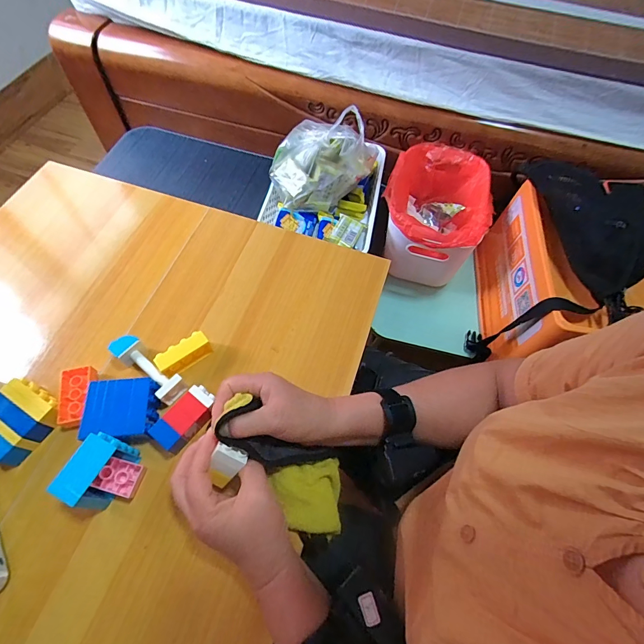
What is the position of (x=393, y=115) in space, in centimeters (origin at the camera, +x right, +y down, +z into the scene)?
(15.0, -43.4, 78.6)

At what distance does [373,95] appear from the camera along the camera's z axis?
776 mm

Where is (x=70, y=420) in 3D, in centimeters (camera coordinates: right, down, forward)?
(-28.0, 10.9, 41.7)

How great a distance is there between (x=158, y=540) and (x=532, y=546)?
0.341 meters

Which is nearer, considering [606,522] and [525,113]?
[606,522]

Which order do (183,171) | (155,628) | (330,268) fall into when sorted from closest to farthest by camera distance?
1. (155,628)
2. (330,268)
3. (183,171)

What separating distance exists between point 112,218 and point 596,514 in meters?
0.681

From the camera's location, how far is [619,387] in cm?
25.5

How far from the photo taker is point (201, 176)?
2.948 feet

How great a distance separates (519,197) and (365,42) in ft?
1.415

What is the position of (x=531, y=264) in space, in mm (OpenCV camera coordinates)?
(358, -99, 640)

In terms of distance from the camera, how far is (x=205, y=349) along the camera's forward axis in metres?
0.468

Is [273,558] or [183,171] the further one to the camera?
[183,171]

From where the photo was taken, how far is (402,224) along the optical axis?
65.1 cm

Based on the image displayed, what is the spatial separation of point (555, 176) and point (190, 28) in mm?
808

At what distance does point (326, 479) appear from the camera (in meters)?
0.398

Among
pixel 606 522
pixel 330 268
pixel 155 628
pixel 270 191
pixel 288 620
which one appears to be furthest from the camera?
pixel 270 191

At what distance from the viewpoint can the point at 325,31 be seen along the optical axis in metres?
0.736

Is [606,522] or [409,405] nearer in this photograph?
[606,522]

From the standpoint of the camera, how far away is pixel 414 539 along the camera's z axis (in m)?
0.366

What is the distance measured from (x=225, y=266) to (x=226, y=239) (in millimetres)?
49

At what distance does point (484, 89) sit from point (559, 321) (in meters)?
0.503

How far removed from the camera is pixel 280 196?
0.717 meters
